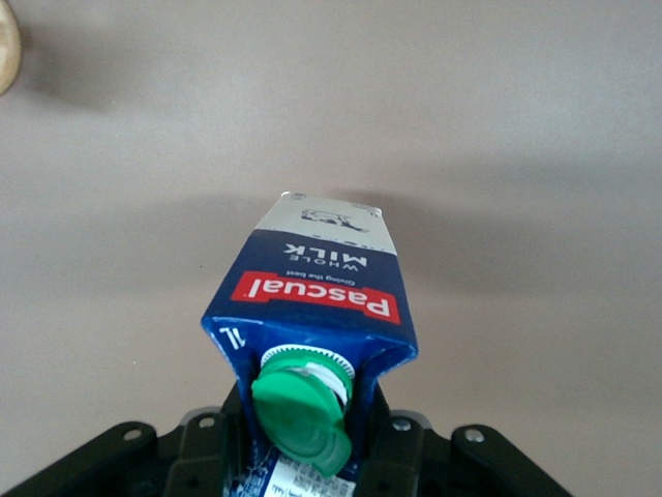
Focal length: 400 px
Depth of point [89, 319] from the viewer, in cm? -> About 47.8 cm from the camera.
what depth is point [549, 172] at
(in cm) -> Point [549, 172] sits about 42.3 cm away.
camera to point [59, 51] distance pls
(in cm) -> Roughly 39.8 cm.
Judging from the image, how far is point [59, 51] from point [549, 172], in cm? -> Roughly 51.7 cm.
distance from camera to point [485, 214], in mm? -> About 436 mm.
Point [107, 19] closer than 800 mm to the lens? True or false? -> true
